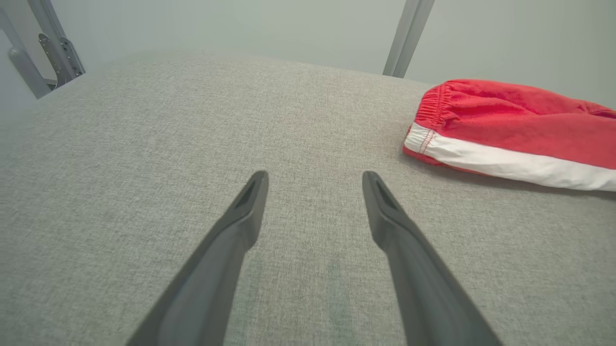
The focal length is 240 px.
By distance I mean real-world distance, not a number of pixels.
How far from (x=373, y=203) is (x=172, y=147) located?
0.181 meters

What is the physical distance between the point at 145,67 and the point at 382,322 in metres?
0.389

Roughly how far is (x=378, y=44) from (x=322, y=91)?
0.451 m

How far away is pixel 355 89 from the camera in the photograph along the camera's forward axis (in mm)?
316

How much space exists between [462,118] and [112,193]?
0.899 ft

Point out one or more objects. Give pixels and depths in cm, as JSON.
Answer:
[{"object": "garment", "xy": [505, 125], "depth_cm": 19.1}]

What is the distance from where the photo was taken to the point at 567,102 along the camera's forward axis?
0.235 metres

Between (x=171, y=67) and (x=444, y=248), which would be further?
(x=171, y=67)

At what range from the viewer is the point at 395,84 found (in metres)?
0.352

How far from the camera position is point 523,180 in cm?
19.6

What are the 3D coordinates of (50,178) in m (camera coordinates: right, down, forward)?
(-0.196, 0.012, 0.166)

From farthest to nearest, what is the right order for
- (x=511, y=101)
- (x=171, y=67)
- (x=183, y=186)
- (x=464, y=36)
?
1. (x=464, y=36)
2. (x=171, y=67)
3. (x=511, y=101)
4. (x=183, y=186)

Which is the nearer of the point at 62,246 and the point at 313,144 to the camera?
the point at 62,246

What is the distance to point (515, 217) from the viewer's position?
0.183 metres

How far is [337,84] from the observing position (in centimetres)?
32.2

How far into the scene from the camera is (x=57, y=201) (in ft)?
0.505

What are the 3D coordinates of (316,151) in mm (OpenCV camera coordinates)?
(7, -11, 212)

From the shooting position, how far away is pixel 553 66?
640mm
